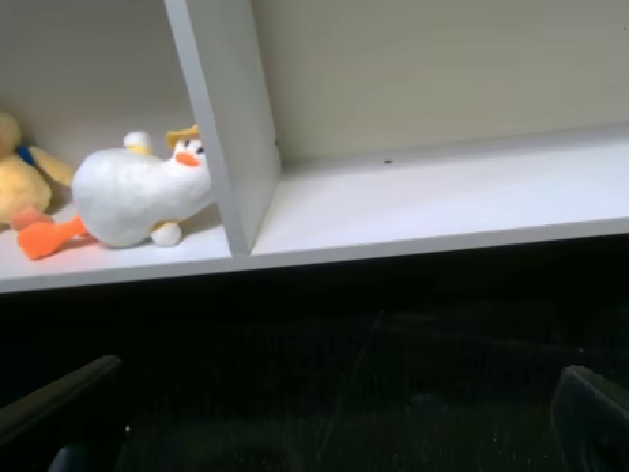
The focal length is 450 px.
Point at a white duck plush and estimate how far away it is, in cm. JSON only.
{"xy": [140, 192], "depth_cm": 32.8}
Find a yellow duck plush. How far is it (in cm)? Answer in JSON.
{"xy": [0, 178], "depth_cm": 39.6}
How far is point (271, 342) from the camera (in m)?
0.367
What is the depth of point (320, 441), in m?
0.279
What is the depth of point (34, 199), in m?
0.412
